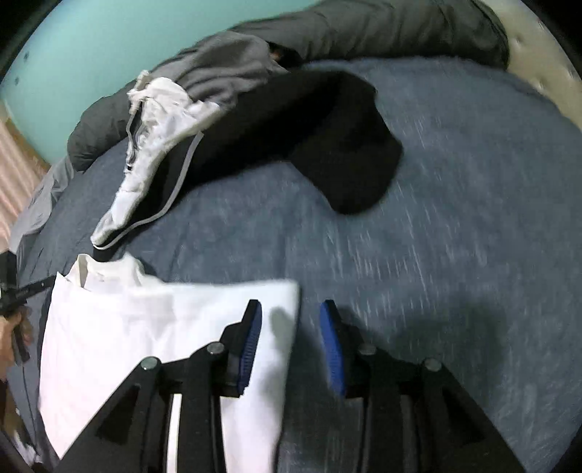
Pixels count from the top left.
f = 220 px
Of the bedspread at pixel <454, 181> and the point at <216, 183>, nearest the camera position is the bedspread at pixel <454, 181>.
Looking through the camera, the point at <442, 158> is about eighteen centimetres away.
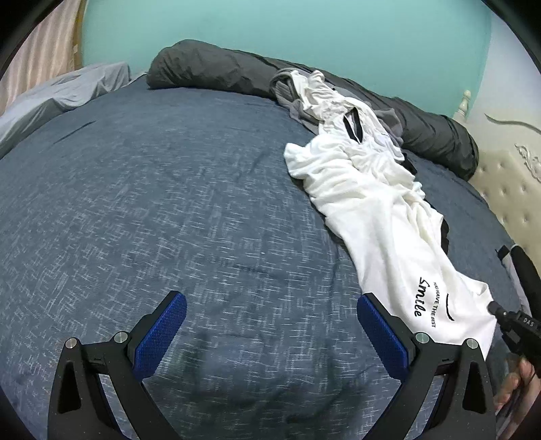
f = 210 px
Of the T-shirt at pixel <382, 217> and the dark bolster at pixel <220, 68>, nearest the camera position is the T-shirt.
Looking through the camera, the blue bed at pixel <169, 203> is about twenty-three centimetres away.
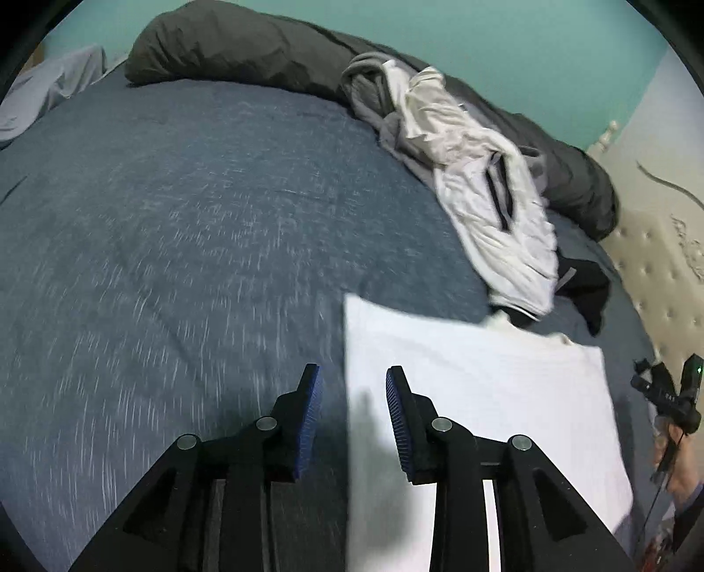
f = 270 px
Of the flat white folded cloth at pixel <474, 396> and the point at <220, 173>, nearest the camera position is the flat white folded cloth at pixel <474, 396>.
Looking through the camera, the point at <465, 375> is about nineteen centimetres away.
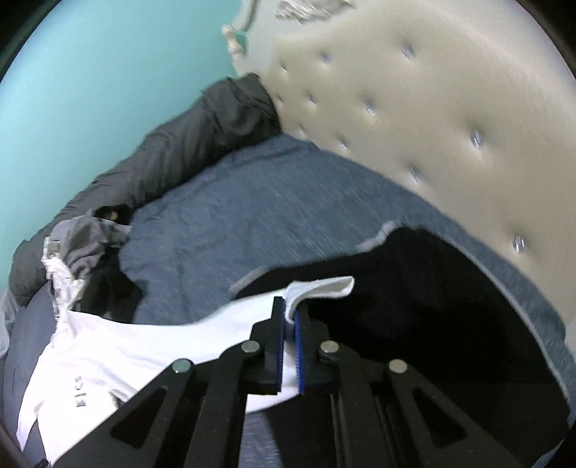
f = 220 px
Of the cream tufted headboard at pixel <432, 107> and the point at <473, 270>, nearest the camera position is the point at <473, 270>.
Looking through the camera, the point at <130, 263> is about forty-eight centimetres away.
